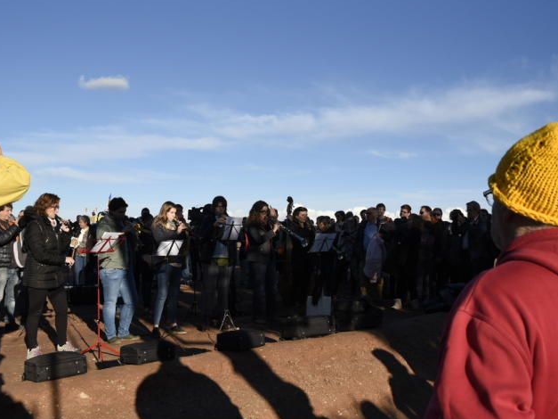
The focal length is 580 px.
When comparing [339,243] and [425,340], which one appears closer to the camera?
[425,340]

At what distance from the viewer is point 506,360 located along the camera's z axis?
1425 mm

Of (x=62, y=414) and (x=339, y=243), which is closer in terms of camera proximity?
(x=62, y=414)

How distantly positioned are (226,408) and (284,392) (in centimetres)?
84

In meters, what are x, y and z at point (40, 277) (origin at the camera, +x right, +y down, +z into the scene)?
(-3.07, 0.87, 7.23)

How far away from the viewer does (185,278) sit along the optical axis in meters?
18.0

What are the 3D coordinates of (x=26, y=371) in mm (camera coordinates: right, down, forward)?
(-2709, 1733, 5972)

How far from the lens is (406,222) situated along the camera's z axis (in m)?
14.5

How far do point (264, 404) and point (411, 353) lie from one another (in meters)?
2.96

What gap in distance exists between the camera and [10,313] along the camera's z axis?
1065cm

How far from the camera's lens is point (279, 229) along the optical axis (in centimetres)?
1224

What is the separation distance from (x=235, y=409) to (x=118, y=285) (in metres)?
3.55

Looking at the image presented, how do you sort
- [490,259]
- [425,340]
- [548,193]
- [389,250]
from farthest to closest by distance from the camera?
[389,250] > [490,259] > [425,340] > [548,193]

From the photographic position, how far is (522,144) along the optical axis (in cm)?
173

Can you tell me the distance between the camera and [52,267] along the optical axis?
7.31 meters

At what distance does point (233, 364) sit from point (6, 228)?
16.6 ft

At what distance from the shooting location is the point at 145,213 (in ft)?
53.6

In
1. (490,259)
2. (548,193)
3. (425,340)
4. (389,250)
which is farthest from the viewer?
(389,250)

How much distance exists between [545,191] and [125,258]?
786 cm

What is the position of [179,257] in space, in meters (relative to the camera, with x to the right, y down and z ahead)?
(-1.66, 0.79, 9.54)

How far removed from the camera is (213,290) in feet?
34.2

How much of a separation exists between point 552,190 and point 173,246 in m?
8.10

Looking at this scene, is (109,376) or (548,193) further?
(109,376)
